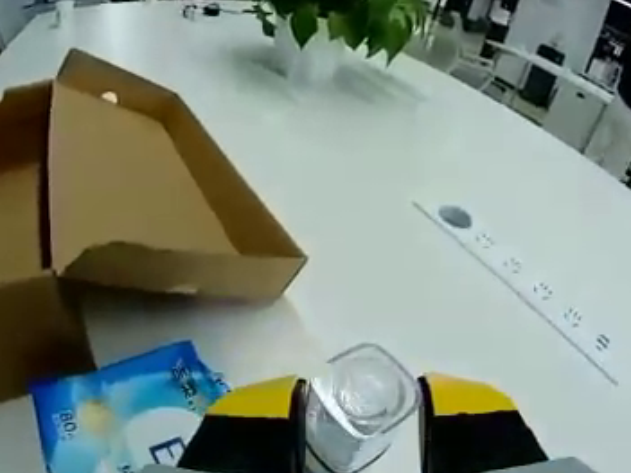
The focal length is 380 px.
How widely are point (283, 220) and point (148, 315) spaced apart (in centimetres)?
15.5

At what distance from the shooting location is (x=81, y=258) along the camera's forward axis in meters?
0.138

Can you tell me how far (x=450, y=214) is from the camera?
0.404 metres

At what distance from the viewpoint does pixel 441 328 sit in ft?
0.912

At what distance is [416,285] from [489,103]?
733mm

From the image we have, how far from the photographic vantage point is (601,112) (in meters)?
2.097

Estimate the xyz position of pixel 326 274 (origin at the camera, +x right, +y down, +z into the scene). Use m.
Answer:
(0.008, 0.030, 0.306)

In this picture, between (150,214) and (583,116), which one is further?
(583,116)

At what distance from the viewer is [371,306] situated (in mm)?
286

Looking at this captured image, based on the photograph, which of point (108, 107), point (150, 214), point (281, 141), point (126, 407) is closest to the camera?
point (126, 407)

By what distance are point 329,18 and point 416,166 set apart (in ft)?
0.928

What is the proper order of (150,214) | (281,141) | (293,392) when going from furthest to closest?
(281,141) → (150,214) → (293,392)

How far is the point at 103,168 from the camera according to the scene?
252 millimetres

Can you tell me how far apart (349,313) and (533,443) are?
0.214 metres

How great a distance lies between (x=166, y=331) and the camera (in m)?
0.237

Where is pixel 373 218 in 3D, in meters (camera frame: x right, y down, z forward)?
(0.057, -0.018, 0.375)

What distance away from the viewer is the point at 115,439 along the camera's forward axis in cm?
14.2

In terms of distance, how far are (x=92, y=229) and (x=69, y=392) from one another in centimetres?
9.1

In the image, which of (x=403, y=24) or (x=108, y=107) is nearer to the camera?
(x=108, y=107)

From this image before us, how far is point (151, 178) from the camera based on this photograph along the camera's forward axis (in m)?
0.295

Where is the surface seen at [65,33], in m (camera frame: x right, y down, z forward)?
(-0.756, -0.565, 0.812)

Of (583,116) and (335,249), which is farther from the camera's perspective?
(583,116)

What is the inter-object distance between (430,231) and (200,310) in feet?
0.780
